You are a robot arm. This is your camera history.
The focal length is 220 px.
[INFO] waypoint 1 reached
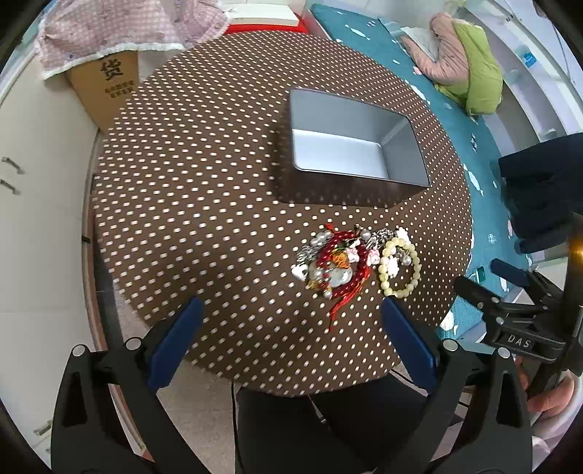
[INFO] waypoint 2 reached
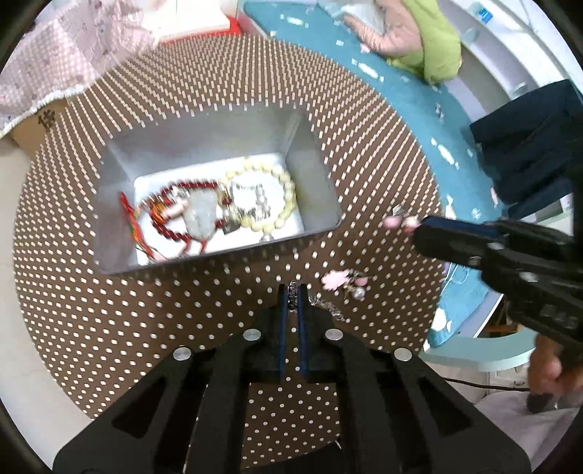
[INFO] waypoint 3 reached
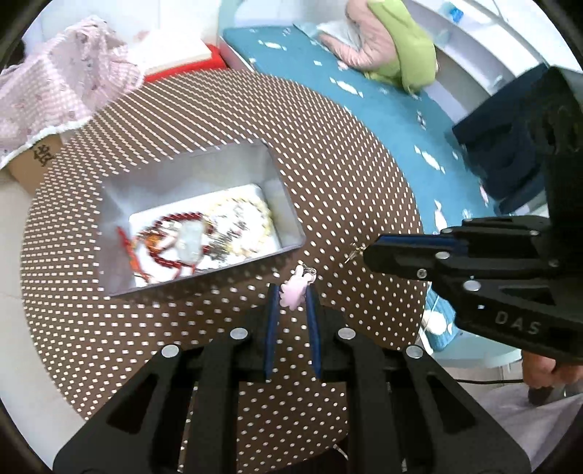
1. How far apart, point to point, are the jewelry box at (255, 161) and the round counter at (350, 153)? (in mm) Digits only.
153
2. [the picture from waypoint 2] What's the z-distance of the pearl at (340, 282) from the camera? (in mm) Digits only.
177
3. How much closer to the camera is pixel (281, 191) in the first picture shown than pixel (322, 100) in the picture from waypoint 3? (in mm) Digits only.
108
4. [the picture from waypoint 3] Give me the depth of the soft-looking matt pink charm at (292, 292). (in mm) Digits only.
132
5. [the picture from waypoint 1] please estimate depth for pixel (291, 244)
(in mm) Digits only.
213
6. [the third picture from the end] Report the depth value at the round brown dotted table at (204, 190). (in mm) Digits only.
205
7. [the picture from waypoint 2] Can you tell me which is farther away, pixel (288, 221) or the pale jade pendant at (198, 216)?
pixel (288, 221)
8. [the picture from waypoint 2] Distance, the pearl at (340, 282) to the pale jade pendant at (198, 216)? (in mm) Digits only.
122
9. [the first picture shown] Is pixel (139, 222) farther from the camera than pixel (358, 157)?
no
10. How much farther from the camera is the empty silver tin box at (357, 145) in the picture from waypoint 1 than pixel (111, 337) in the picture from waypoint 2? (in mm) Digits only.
134
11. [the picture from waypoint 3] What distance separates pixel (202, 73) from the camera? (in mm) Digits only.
293
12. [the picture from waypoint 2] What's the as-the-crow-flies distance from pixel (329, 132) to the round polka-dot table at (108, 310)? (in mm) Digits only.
269
